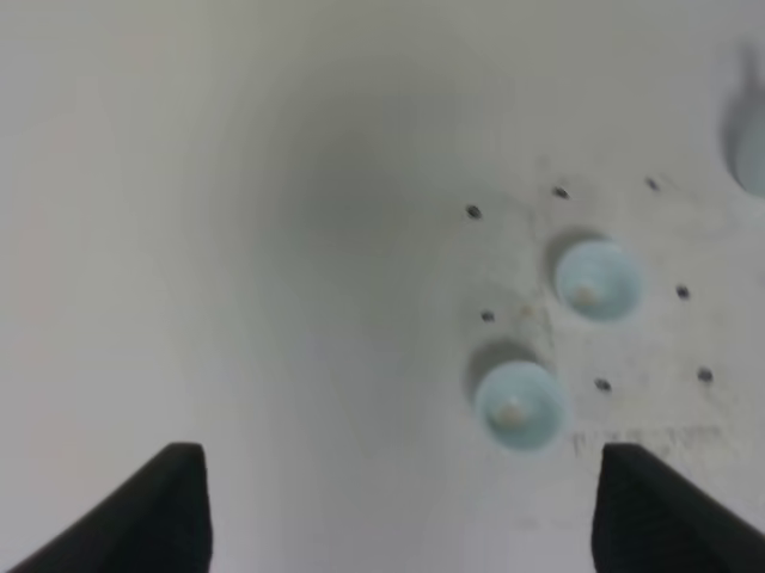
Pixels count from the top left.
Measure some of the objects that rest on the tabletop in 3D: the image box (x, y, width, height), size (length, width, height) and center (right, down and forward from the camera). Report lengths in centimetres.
light blue plastic cup: [475, 362, 90, 88]; [5.5, 4.7, 4.0]; [8.6, 7.7, 46.0] cm
light blue plastic cup: [555, 240, 86, 81]; [5.5, 4.6, 3.7]; [14.1, -0.2, 48.6] cm

